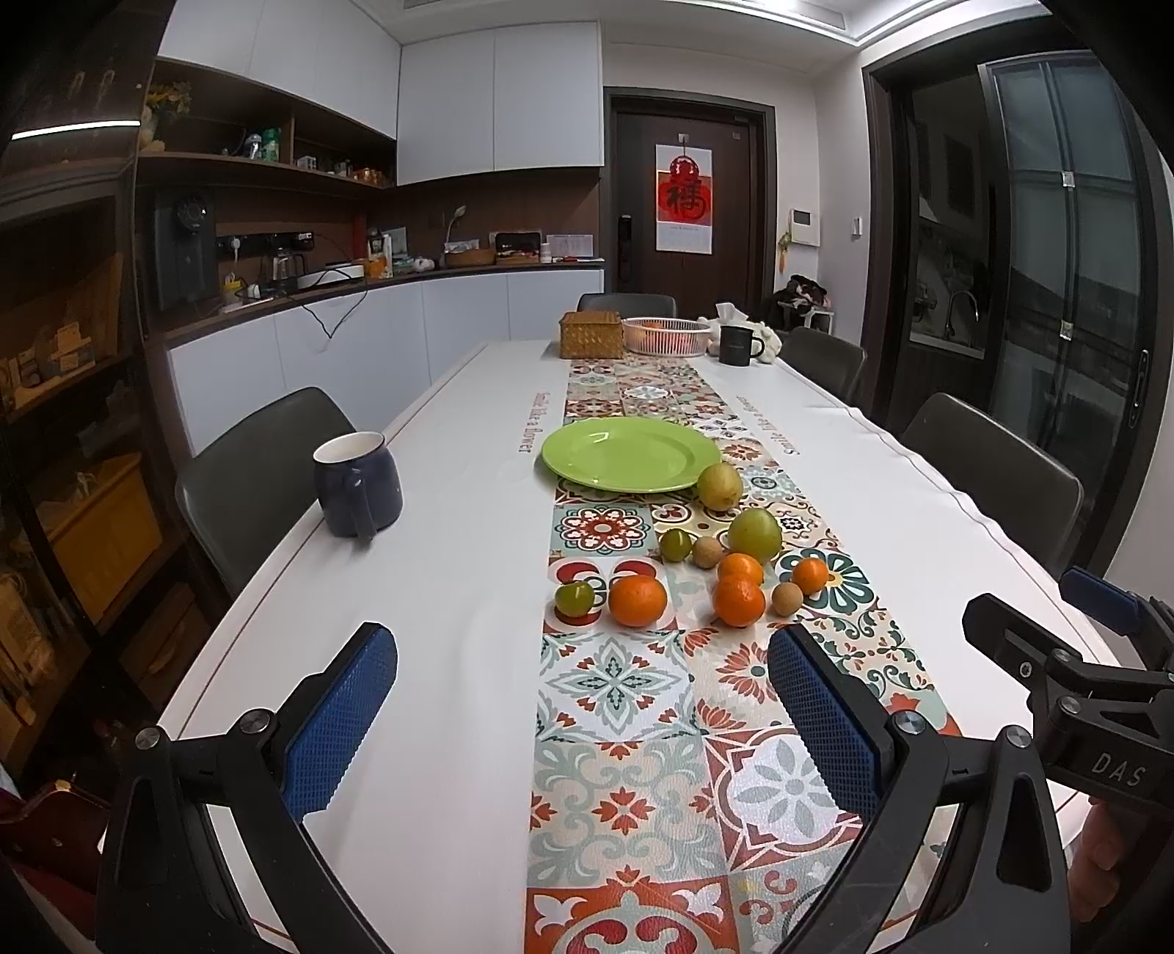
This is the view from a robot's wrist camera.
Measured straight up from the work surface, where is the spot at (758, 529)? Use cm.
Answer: 4.0
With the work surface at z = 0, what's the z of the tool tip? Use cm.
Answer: 14.8
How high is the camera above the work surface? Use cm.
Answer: 24.4
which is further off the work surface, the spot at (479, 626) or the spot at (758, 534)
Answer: spot at (758, 534)
